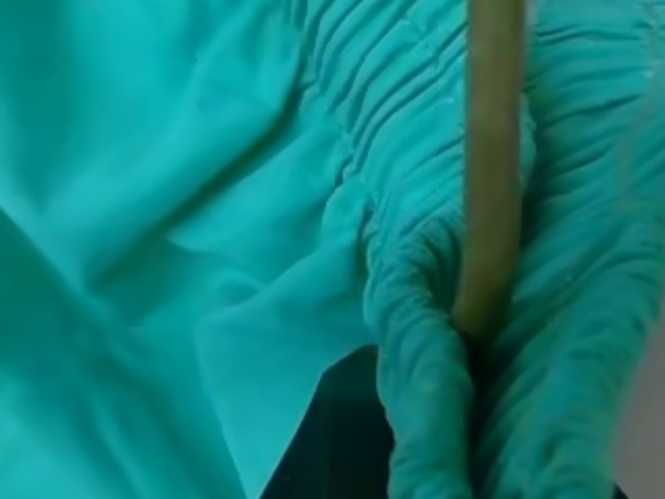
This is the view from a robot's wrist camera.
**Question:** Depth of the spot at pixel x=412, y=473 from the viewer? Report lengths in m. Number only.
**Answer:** 0.060

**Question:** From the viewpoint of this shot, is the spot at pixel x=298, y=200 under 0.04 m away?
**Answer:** no

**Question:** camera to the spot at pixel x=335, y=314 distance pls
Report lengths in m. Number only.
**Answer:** 0.095

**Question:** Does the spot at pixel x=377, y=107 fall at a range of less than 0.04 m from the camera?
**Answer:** no

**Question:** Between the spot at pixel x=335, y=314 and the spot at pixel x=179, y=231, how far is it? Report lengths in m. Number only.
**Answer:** 0.026

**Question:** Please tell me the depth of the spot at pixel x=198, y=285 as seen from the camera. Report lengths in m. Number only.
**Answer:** 0.109

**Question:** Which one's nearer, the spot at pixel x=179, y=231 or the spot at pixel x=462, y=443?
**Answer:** spot at pixel x=462, y=443

